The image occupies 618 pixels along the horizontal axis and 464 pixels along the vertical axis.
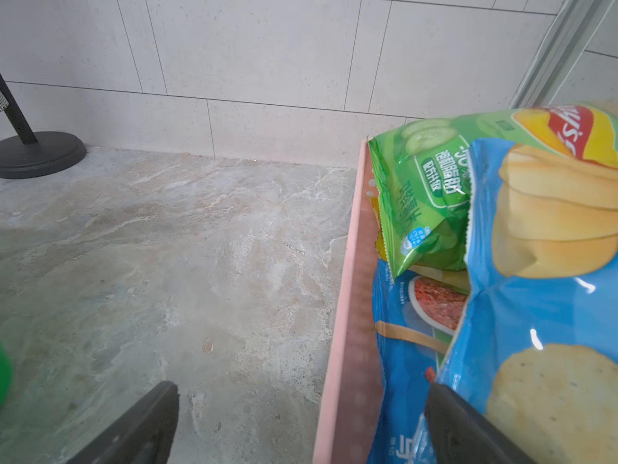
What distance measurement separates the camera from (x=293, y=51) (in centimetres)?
38.3

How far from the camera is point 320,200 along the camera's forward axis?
36.3 centimetres

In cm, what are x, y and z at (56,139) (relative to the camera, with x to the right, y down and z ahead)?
(-39.9, -13.7, 40.5)

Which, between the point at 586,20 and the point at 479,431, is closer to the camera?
the point at 479,431

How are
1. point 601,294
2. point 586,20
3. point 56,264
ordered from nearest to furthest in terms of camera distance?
point 601,294
point 56,264
point 586,20

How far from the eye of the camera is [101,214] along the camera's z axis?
31.1cm

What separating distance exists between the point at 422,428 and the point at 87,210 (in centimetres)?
39.6

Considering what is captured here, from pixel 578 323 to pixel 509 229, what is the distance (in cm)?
3.8

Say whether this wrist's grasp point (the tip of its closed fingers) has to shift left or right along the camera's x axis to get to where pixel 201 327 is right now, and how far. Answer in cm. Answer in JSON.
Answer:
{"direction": "left", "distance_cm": 8.8}

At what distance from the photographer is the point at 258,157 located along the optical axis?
0.453 m

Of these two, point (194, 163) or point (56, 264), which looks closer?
point (56, 264)

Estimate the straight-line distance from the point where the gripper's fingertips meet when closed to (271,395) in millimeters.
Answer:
100

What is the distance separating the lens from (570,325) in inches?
3.46

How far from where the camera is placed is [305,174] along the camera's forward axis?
41.5cm

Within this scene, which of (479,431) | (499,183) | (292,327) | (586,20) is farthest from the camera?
(586,20)

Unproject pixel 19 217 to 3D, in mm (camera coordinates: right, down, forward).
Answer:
(-343, -17, 297)

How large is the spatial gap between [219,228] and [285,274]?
0.104 m

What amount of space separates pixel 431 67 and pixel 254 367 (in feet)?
1.480

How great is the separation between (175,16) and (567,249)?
458 millimetres

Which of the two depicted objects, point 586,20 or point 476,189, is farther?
point 586,20

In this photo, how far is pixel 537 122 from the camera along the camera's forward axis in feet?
0.565

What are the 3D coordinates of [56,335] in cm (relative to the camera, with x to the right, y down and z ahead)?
(-20.2, 7.6, 19.7)

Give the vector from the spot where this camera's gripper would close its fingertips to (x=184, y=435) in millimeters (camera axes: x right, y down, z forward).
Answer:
(-76, 63, 62)

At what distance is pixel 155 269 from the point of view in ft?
0.832

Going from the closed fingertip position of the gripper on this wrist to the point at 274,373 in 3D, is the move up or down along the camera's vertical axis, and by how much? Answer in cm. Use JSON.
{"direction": "down", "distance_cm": 4.2}

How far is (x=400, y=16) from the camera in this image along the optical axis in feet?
1.222

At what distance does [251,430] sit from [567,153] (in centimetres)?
24.8
